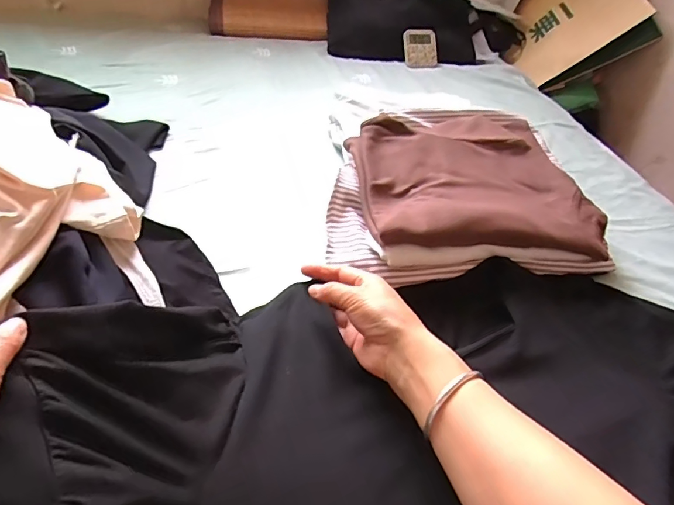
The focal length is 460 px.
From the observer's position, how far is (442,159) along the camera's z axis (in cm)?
58.4

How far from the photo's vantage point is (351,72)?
0.978 meters

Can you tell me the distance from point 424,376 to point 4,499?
10.09 inches

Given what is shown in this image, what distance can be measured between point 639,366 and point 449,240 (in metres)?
0.227

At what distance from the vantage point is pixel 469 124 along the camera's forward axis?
2.069 feet

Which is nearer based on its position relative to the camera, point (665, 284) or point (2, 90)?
point (2, 90)

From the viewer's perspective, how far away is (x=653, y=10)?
915 mm

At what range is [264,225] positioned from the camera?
0.593 meters

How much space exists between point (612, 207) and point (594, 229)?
0.176 m

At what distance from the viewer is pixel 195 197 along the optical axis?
62.0 centimetres

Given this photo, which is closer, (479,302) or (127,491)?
(127,491)

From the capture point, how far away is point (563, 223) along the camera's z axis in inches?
20.63

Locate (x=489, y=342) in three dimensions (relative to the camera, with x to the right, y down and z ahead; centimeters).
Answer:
(15.6, 9.1, 45.8)

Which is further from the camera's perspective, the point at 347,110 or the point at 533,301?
the point at 347,110

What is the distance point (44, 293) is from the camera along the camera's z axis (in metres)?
0.347

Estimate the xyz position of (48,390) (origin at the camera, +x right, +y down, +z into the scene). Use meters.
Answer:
(-0.171, 0.082, 0.283)

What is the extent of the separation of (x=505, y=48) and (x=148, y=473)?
122.2 centimetres

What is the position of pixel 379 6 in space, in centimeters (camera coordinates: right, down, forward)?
(10.2, -58.5, 108.3)

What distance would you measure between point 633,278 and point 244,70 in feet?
2.614

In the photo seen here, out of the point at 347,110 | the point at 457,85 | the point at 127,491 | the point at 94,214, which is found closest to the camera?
the point at 127,491

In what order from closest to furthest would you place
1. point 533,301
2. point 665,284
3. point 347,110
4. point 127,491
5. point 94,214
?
point 127,491 → point 94,214 → point 533,301 → point 665,284 → point 347,110

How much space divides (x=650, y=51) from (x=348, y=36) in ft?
2.206

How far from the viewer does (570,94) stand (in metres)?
1.128
